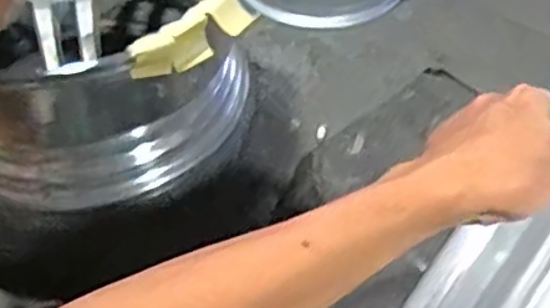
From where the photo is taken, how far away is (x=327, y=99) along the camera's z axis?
1.264m

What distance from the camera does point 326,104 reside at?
4.135ft

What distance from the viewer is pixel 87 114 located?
0.867 meters

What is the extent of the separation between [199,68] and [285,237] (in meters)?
0.555

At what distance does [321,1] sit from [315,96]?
29.5 centimetres

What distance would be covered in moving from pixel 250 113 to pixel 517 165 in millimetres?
674

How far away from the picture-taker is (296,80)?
1.307 meters

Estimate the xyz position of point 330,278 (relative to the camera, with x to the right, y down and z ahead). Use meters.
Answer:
(0.026, 0.060, 0.355)

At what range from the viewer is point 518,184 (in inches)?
15.37

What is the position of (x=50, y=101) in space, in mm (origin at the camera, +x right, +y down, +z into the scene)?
(-269, -63, 849)

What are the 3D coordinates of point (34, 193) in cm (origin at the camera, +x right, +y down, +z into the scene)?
(-31.6, 5.1, 93.1)

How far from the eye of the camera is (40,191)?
92.9cm

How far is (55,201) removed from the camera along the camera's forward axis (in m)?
0.926

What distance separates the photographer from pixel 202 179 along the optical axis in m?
0.993

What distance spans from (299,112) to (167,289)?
94.5cm

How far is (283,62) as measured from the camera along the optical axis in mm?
1341

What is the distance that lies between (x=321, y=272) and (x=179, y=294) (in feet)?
0.225

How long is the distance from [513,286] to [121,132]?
1.892 feet
